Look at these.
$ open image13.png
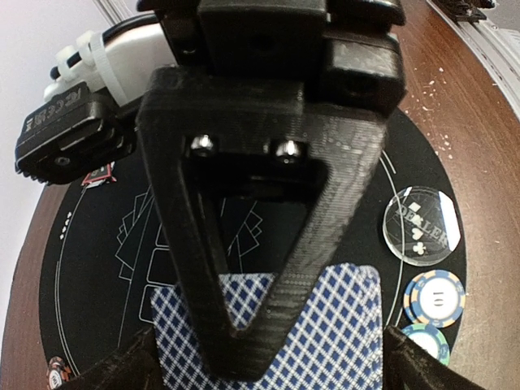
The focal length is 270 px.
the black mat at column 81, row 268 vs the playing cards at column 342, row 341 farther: the black mat
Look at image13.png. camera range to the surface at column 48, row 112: 8.0 cm
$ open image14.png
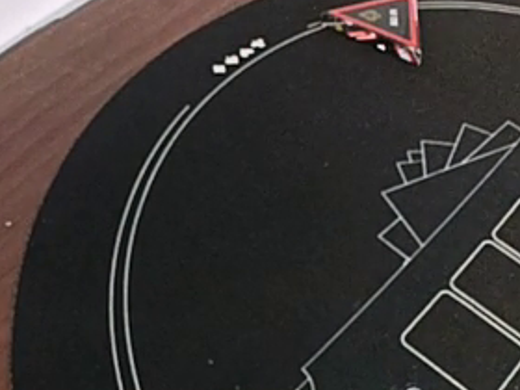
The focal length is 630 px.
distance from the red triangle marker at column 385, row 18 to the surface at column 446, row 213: 14.6 cm
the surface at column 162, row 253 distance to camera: 27.6 cm
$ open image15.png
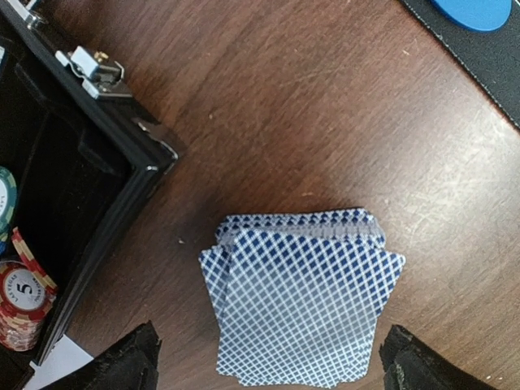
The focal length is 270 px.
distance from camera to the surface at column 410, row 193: 10.1 cm
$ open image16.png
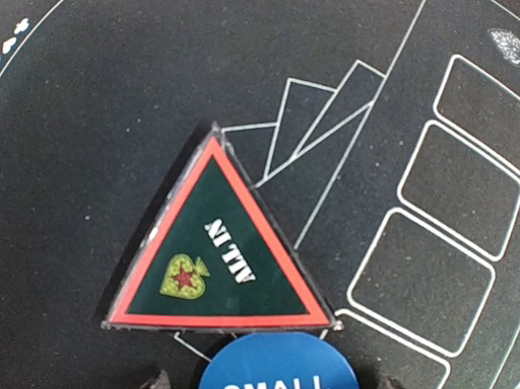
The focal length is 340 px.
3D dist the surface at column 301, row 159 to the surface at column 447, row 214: 5.1 cm
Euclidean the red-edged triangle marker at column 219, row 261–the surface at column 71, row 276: 5.4 cm
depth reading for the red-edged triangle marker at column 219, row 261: 8.9 cm
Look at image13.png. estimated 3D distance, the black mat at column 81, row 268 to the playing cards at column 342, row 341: 30.6 cm
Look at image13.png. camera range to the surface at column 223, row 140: 6.4 cm
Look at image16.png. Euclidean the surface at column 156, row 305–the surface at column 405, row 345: 7.5 cm
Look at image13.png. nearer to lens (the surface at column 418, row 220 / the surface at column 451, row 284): the surface at column 451, row 284
